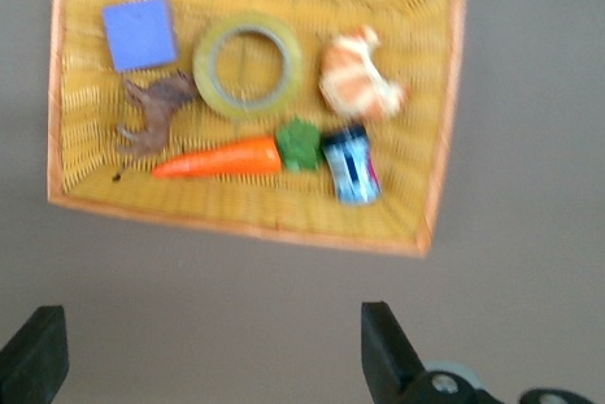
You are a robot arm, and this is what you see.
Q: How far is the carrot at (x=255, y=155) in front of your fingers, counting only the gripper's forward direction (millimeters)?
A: around 365 millimeters
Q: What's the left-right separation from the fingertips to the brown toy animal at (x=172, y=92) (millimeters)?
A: 66 millimeters left
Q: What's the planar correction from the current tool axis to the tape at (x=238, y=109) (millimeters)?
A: 3 millimeters right / 36 millimeters up
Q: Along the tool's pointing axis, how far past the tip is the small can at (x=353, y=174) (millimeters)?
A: around 350 millimeters
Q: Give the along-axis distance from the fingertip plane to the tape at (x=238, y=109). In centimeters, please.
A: around 37.4 centimeters
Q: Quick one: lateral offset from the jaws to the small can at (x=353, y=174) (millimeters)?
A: 122 millimeters right
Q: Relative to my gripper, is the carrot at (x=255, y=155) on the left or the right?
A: right
